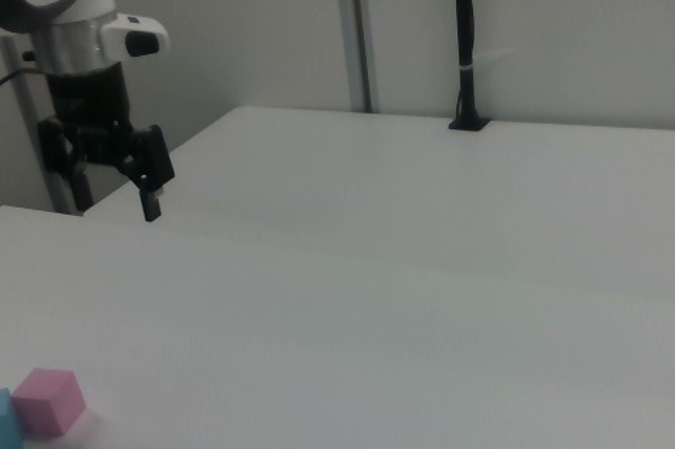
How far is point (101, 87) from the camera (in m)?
0.853
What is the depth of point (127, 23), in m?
0.844
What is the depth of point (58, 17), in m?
0.802
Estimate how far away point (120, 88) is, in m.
0.874
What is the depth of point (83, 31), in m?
0.815
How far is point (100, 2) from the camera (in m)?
0.820
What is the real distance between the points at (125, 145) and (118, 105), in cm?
4.1
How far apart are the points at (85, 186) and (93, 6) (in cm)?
22.1
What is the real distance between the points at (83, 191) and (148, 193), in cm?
9.7
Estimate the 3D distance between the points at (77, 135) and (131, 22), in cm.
13.6
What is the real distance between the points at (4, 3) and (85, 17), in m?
0.108
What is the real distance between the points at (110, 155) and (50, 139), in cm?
8.2
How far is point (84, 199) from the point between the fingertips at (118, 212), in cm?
4.5
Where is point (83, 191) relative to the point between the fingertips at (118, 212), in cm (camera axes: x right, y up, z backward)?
-4.1, 2.4, -0.6
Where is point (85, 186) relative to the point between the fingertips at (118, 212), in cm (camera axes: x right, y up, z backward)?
-3.9, 3.0, -0.9
